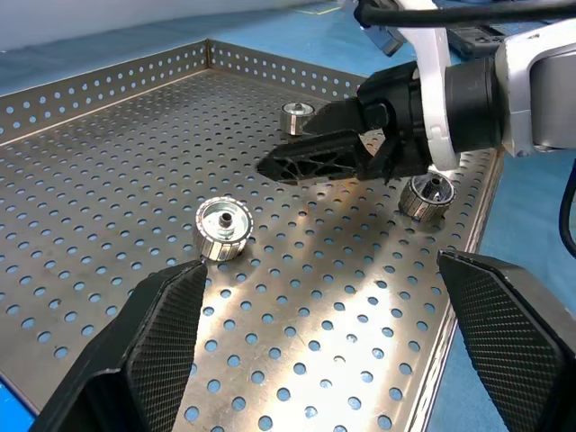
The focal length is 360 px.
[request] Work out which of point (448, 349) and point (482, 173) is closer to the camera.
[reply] Point (448, 349).
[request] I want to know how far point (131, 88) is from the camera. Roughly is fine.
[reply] 433mm.
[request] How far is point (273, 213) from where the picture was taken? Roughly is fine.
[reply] 283mm.
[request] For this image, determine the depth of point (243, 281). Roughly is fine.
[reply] 232mm.
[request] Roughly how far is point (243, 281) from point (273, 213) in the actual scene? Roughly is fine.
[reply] 70mm.
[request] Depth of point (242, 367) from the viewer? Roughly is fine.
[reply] 188mm.
